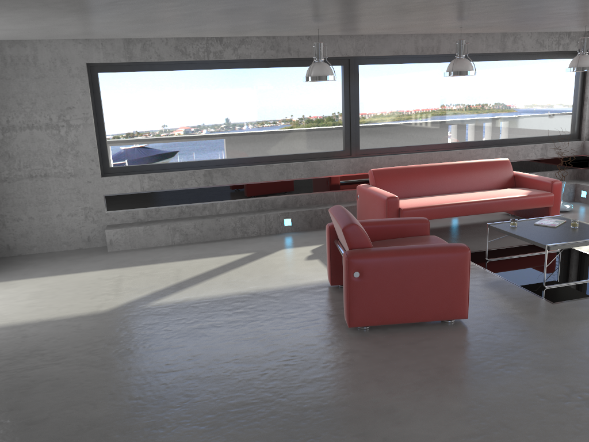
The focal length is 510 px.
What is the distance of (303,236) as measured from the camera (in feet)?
23.6

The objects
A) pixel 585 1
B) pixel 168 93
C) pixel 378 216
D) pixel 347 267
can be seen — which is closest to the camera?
pixel 347 267

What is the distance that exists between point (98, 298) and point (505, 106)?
692 cm

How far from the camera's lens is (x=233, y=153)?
24.5 feet

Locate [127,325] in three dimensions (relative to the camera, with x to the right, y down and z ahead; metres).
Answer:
(-1.48, 0.93, 4.55)

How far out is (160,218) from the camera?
727 cm

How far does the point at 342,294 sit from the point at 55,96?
454cm

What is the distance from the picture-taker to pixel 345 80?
7.61 meters

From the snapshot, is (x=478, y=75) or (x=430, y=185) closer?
(x=430, y=185)

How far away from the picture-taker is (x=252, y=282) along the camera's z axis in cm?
548

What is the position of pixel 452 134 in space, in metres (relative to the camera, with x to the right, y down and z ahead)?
(2.57, -1.40, 8.31)

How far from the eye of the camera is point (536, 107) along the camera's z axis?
8606 millimetres

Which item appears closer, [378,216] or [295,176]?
[378,216]

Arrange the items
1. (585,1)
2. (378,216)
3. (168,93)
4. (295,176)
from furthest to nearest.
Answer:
(295,176) > (168,93) > (378,216) > (585,1)

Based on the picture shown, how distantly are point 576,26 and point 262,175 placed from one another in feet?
15.1

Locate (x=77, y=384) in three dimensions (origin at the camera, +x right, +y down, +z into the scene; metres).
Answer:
(-1.54, 1.16, 3.62)

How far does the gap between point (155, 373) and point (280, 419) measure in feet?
3.65

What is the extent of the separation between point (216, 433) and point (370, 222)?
8.82ft

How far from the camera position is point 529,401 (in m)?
3.18

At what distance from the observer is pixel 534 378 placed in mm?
3433

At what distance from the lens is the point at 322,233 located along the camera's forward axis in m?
7.29

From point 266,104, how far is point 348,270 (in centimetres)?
405

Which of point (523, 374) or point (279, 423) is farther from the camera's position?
point (523, 374)
